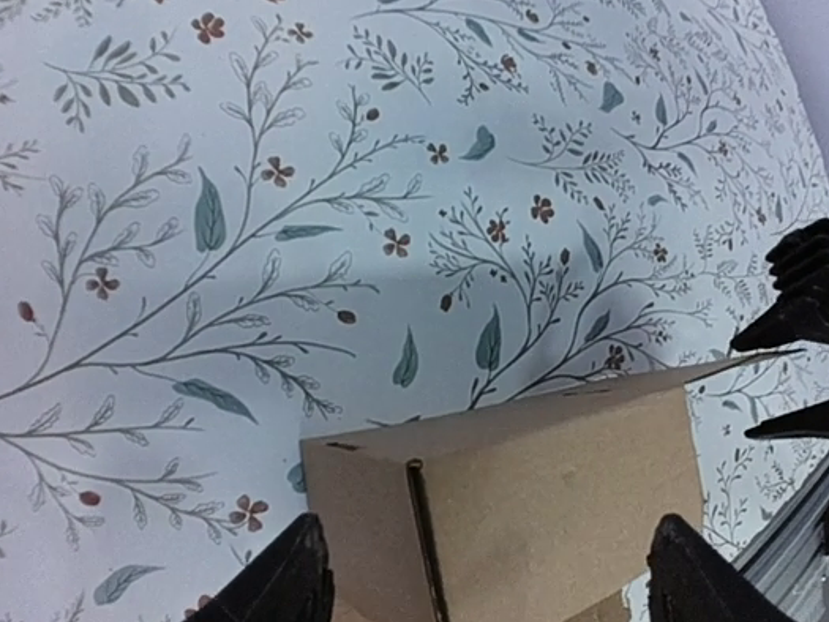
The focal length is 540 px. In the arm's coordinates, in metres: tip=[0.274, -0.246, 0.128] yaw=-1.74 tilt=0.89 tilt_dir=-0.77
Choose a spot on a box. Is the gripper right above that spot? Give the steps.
Box: pixel (490, 526)
Where the gripper would land: (406, 517)
Error right in the image ≈ 0.019 m
Error up in the image ≈ -0.003 m
Image right, in the arm's axes = (cos(yaw), sin(yaw)) = (cos(-1.74), sin(-1.74)) = (-0.168, -0.986)
Image up, in the arm's axes = (-sin(yaw), cos(yaw)) = (0.986, -0.168)
Move = error right · image right + error up · image up = 0.019 · (-0.168, -0.986) + (-0.003) · (0.986, -0.168) = (-0.006, -0.018) m
Goal = tip + move = (0.274, -0.246) + (-0.006, -0.018) = (0.268, -0.264) m
Distance to move = √((-0.006)² + (-0.018)²) = 0.019 m
Lined up (within 0.02 m)? 0.019 < 0.02, so yes
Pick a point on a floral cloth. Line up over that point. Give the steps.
Floral cloth: pixel (343, 163)
Where the gripper would land: (406, 517)
Error right in the image ≈ 0.008 m (measured parallel to the ground, though from here the point appears left of the landing spot)
Error up in the image ≈ 0.134 m
Image right, in the arm's axes = (cos(yaw), sin(yaw)) = (cos(-1.74), sin(-1.74)) = (-0.168, -0.986)
Image up, in the arm's axes = (-sin(yaw), cos(yaw)) = (0.986, -0.168)
Move = error right · image right + error up · image up = 0.008 · (-0.168, -0.986) + 0.134 · (0.986, -0.168) = (0.131, -0.030) m
Goal = tip + move = (0.274, -0.246) + (0.131, -0.030) = (0.405, -0.276) m
Distance to move = √(0.131² + (-0.030)²) = 0.134 m
Lined up before the move (within 0.02 m)? 0.134 ≥ 0.02, so no
